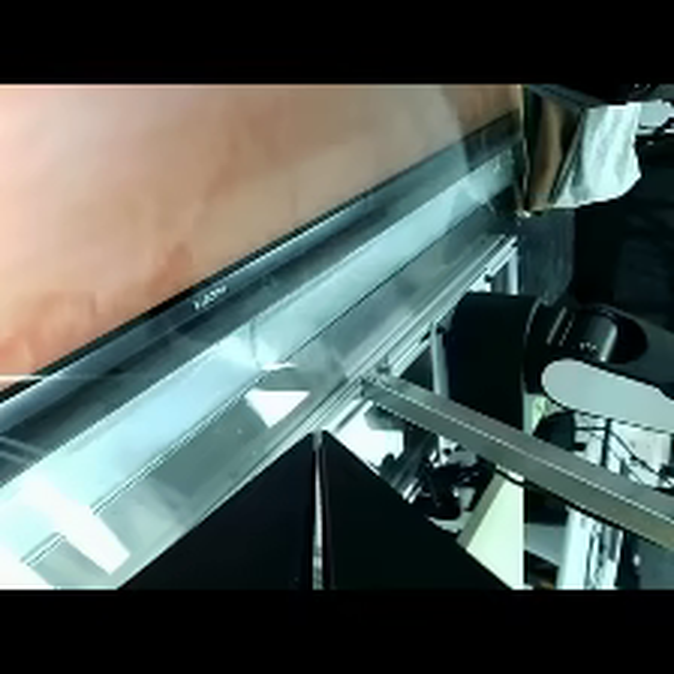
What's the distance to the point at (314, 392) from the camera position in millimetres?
517
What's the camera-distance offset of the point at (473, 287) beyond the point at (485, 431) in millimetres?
252
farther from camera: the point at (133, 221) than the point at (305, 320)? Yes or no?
No
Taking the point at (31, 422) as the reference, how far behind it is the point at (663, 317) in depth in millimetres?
1196
